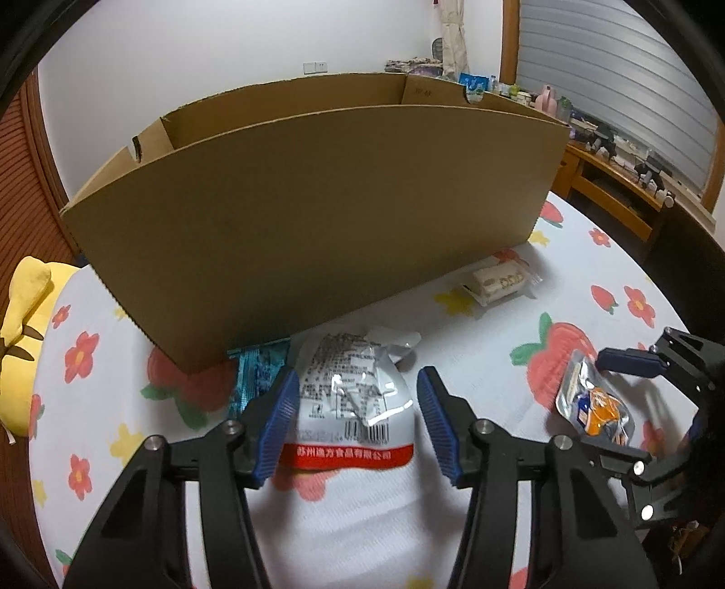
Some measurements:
What's the camera's distance to the spot at pixel column 402, row 258 (cm)?
15.9 cm
Compute the depth of the spot at pixel column 469, row 314 in camera coordinates. Measure in cm.
17.6 cm
Need to know if the spot at pixel column 449, row 440 is further from the camera than the spot at pixel column 350, row 342.
no
I want to know how far the spot at pixel column 140, row 362 is from the camera. Measure in cm.
14.8 cm
Identify the one closer to the camera: the spot at pixel column 294, row 282 or the spot at pixel column 252, row 444.
the spot at pixel column 252, row 444
distance the spot at pixel column 294, row 282 and the spot at pixel column 252, row 444
Measure in cm.
8.2 cm
